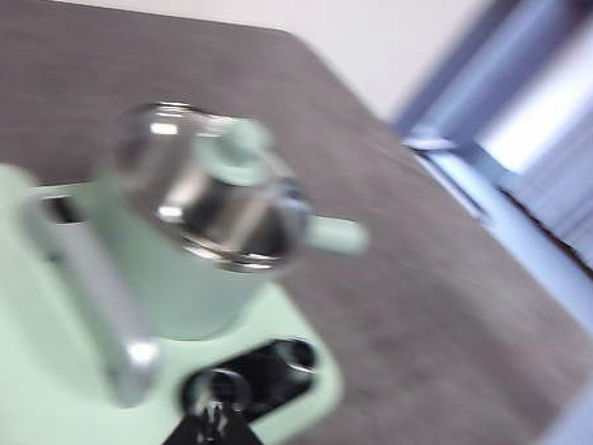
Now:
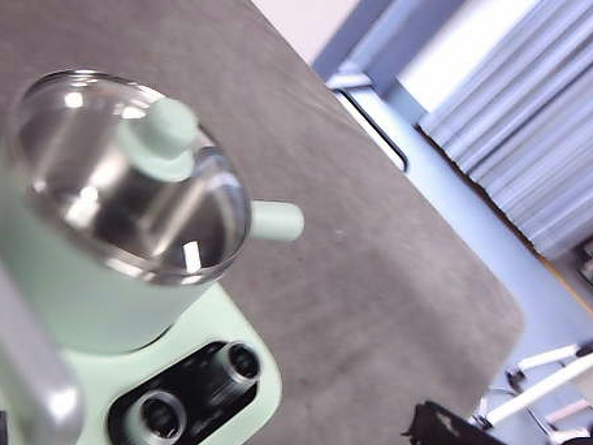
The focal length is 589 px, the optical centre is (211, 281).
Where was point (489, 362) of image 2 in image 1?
[563, 396]
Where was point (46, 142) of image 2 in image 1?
[138, 156]
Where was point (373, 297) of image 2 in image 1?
[439, 325]
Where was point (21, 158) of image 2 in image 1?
[118, 167]
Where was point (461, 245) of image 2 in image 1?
[534, 285]
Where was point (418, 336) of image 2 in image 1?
[485, 364]
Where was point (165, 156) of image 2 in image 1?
[238, 165]
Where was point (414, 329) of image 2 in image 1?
[481, 358]
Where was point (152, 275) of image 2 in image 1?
[221, 261]
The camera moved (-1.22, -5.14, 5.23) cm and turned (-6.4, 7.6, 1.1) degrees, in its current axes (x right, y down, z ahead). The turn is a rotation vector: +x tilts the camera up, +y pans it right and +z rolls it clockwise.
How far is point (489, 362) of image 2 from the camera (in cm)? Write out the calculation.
In image 1: (563, 396)
Lens distortion: small
With the camera's turn undone = (563, 396) rotated by (6.4, -7.6, -1.1) degrees = (461, 318)
Disparity in y = 318 - 362 = -44 px
Pixels from centre = 318 - 281 = 37 px
Depth = (focal length * move down - pixels from centre * move ahead) / disparity = (589 * (-5.14) - 37 * 5.23) / (-44) = (-3027.46 - 193.51) / (-44) = -3220.97 / (-44) = 73.2 cm
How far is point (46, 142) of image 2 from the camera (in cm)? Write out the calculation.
In image 1: (138, 156)
Lens distortion: small
With the camera's turn undone = (138, 156) rotated by (6.4, -7.6, -1.1) degrees = (50, 83)
Disparity in y = 83 - 142 = -59 px
Pixels from centre = 83 - 281 = -198 px
Depth = (focal length * move down - pixels from centre * move ahead) / disparity = (589 * (-5.14) - (-198) * 5.23) / (-59) = (-3027.46 - (-1035.54)) / (-59) = -1991.92 / (-59) = 33.8 cm
